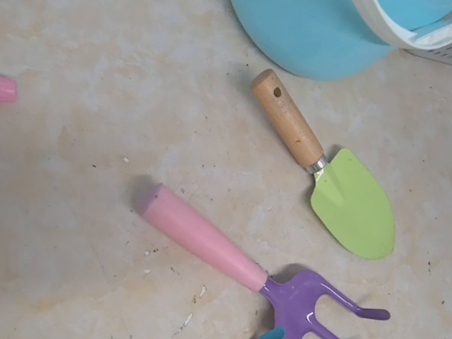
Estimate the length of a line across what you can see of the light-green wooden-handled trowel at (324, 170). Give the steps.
Real span ≈ 19.0 cm
Opposite edges: (254, 80), (389, 253)
Span in pixels = √((389 − 254)² + (253 − 80)²) = 219 px
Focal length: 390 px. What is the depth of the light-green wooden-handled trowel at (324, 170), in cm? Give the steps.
Distance from the camera = focal length × real span ÷ span in pixels = 390 × 19.0 ÷ 219 = 33.8 cm
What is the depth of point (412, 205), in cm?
38.3
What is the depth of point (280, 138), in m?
0.333
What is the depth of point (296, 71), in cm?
33.3
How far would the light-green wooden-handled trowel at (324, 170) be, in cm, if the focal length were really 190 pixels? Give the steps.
Distance from the camera = focal length × real span ÷ span in pixels = 190 × 19.0 ÷ 219 = 16.5 cm
